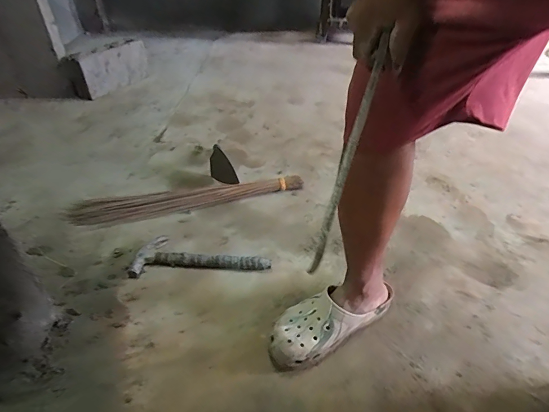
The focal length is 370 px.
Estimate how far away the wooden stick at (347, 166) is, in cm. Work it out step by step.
Opposite edges: (388, 31), (311, 274)
Real size across the view: about 29.0 cm
Size in pixels = sqrt((388 - 311)^2 + (274 - 31)^2) = 255 px
Depth = focal length * real size / size in pixels = 370 * 29.0 / 255 = 42.1 cm
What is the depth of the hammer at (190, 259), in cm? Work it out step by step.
Opposite edges: (127, 270), (271, 262)
Real size across the view: about 36.0 cm
Size in pixels = sqrt((271 - 127)^2 + (270 - 262)^2) = 144 px
Depth = focal length * real size / size in pixels = 370 * 36.0 / 144 = 92.5 cm
